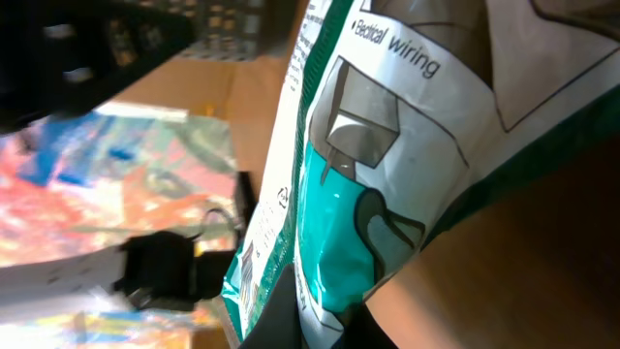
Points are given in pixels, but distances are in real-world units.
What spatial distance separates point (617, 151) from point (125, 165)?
1.009m

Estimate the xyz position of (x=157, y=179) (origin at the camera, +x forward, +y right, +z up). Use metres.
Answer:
(0.953, -0.455, -0.021)

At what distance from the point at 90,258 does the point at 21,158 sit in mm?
684

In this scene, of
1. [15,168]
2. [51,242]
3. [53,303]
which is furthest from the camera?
[51,242]

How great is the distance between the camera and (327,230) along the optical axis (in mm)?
63

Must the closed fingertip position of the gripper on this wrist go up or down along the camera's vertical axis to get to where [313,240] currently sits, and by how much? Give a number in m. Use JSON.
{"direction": "up", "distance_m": 0.021}

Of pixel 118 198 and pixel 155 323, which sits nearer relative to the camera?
pixel 118 198

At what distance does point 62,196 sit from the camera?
35.11 inches

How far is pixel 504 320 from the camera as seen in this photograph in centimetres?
12.8

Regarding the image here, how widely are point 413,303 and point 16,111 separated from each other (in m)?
0.227

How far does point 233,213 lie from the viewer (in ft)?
1.741

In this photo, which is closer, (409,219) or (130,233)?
(409,219)

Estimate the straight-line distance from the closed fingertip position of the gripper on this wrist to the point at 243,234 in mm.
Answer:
376

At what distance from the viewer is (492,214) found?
136 mm

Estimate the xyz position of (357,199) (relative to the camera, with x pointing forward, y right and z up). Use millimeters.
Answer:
(62, 10, -5)

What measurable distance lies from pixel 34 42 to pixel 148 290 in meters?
0.272

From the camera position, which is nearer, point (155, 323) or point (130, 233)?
point (130, 233)

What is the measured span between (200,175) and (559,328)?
0.977 m

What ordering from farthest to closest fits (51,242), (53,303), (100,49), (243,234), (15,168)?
(51,242) > (15,168) > (243,234) > (53,303) > (100,49)

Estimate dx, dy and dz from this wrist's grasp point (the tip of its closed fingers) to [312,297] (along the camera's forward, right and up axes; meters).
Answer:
(-0.030, 0.001, 0.009)

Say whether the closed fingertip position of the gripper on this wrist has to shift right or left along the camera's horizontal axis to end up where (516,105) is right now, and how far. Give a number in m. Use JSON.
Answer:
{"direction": "right", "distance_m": 0.042}

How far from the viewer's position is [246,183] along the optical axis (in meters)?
0.546

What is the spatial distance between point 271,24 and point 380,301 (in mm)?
337

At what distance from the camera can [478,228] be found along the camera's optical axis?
14.2cm

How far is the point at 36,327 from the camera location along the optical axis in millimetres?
1168

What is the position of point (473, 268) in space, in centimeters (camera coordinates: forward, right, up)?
(14.3, 7.6, -4.3)

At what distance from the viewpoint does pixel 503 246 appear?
0.130 metres
